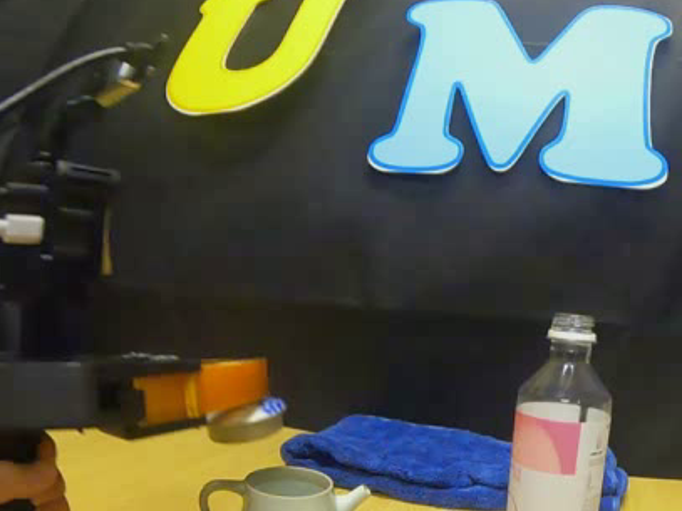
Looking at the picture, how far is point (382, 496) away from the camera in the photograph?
0.392 meters

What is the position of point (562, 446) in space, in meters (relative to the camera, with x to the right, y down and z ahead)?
(0.107, 0.110, 0.236)

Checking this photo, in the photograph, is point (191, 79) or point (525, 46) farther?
point (191, 79)

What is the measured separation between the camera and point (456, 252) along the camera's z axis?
52.8 centimetres

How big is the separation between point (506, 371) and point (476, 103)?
0.324 m

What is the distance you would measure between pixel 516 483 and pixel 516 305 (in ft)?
0.898

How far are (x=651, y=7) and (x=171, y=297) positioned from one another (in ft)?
2.325

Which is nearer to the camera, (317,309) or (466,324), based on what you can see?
(466,324)

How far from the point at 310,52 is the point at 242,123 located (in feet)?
0.413

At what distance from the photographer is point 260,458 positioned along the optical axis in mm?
509

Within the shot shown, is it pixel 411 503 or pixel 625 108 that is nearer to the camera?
pixel 411 503

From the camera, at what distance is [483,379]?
0.506 m

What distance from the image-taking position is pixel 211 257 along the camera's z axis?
2.136 feet

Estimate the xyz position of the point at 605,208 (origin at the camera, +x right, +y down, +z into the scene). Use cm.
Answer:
(25.6, -5.9, 47.9)

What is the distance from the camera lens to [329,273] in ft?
1.906

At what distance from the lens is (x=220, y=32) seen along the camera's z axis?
28.34 inches

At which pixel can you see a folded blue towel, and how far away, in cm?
(443, 466), 39.9 cm

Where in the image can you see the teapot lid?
(247, 421)

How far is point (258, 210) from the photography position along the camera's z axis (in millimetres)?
629

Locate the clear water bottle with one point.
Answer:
(557, 466)
